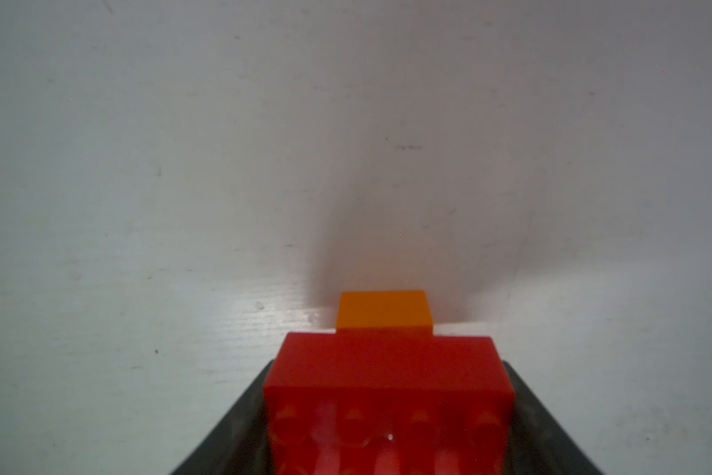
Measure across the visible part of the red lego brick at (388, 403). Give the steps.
True span ≈ 5.4 cm
Edge pixels: (265, 403), (512, 403)
Span in the image = 512 - 265 = 247 px
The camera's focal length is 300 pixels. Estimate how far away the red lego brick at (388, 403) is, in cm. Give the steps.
Distance = focal length * true span / span in the image = 300 * 5.4 / 247 = 6.6 cm
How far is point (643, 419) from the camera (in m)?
0.137
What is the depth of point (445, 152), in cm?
9.9
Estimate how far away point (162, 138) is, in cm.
9.2
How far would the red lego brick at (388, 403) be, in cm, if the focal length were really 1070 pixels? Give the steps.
Distance = focal length * true span / span in the image = 1070 * 5.4 / 247 = 23.4 cm
